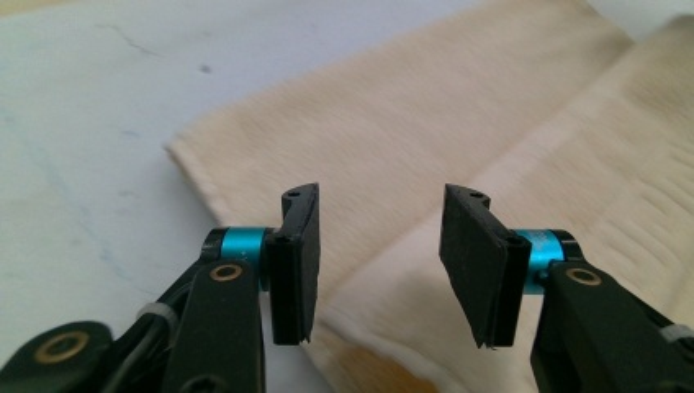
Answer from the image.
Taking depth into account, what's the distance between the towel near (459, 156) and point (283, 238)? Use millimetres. 144 millimetres
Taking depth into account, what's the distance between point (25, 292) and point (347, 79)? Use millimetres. 176 millimetres
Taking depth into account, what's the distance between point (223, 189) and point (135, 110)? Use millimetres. 68 millimetres
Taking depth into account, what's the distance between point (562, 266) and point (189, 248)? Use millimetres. 129 millimetres
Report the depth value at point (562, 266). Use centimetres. 7.2 centimetres
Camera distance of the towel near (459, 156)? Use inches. 7.6 inches
